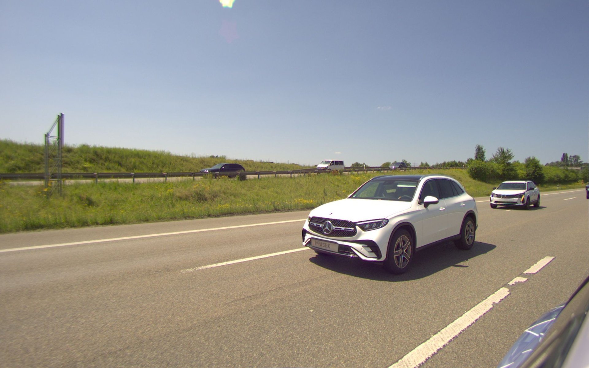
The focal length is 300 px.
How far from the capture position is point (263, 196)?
69.9ft

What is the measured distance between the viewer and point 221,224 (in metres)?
10.6

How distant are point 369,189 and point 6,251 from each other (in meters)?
7.83

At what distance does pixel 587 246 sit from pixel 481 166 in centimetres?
6039

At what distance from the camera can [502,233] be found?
8.75m

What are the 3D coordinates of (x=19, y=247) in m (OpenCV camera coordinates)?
(-6.03, 1.44, 6.77)

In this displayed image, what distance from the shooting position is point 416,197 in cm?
575

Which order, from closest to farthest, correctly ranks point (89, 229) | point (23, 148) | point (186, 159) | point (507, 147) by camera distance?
point (89, 229), point (23, 148), point (186, 159), point (507, 147)

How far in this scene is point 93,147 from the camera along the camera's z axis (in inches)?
1169

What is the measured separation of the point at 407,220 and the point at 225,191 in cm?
1651

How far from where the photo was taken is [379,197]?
20.3ft

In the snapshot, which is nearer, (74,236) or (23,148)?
(74,236)

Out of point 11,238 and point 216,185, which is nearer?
point 11,238

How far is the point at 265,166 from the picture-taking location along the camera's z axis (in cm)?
4354

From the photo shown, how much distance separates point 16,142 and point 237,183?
20819mm

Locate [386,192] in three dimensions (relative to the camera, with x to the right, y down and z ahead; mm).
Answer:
(2381, 290, 7525)

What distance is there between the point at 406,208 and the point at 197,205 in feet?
39.6

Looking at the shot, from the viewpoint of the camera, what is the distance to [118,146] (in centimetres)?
3160

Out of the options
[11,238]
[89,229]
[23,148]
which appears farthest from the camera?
[23,148]

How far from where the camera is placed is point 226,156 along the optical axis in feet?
135

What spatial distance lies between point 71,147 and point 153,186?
1670 cm

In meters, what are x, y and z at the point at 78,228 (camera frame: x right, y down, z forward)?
(-6.69, 1.47, 9.60)

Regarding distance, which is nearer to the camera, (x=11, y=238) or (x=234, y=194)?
(x=11, y=238)
